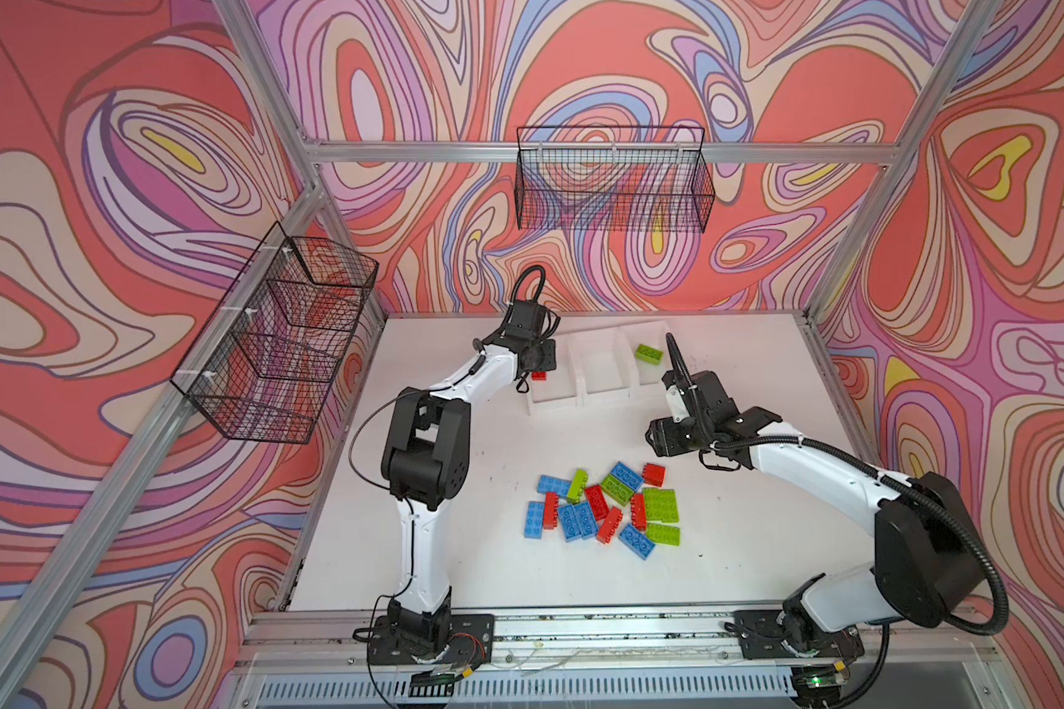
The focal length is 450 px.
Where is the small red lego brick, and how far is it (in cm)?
(652, 474), 92.8 cm
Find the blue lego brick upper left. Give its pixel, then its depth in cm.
(560, 486), 90.8 cm
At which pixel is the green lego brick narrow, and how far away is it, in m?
(580, 476), 0.910 m
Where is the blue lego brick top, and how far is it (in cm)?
(630, 478), 91.8 cm
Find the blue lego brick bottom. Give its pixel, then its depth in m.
(630, 536), 0.847 m
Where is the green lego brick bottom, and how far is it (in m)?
(659, 534), 0.852 m
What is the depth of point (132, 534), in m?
0.567
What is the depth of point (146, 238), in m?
0.591
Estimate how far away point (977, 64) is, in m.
0.774
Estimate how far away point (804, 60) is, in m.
0.826
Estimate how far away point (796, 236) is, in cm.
111.4
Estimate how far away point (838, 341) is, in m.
1.185
